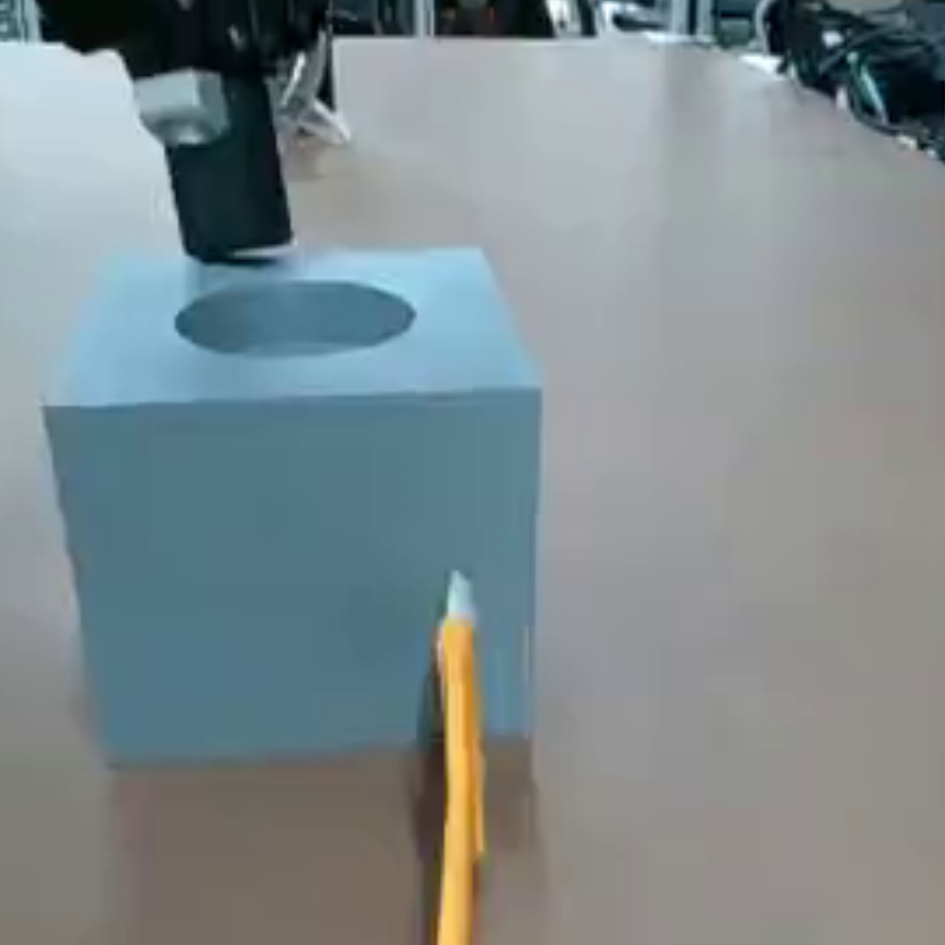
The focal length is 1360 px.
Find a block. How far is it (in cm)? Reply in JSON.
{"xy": [299, 435], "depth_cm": 24.2}
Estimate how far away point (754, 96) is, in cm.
104.5
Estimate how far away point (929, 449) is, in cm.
43.3
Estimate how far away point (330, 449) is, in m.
0.245
